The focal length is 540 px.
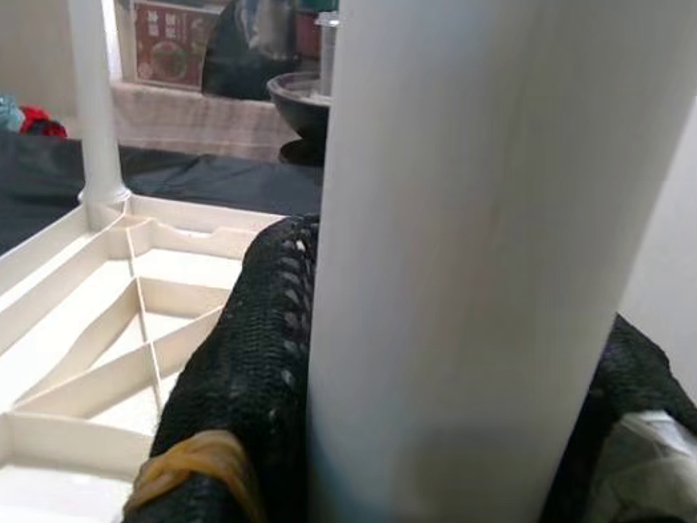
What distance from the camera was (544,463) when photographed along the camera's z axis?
0.061 metres

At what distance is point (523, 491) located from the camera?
6.2cm

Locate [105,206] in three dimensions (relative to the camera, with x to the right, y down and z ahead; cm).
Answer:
(-23.3, -5.3, 51.6)

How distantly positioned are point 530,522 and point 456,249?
3.4cm

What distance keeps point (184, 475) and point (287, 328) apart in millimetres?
21

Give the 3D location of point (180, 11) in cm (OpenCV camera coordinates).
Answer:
(-34.1, -50.6, 106.7)

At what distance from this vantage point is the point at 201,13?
1069 mm

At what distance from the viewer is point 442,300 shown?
5.9 centimetres

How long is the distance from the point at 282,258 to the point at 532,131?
1.47 inches

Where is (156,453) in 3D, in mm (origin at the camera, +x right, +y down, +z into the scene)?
(-23, 23, 65)

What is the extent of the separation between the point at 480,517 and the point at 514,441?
0.011 meters

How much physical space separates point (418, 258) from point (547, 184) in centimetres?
1.6

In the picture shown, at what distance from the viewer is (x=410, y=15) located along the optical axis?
0.055m

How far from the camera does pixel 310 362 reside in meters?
0.062

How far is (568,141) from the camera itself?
55 millimetres

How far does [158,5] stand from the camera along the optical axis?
1065mm

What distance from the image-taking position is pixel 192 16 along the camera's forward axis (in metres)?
1.071

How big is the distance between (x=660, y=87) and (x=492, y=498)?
0.155 ft
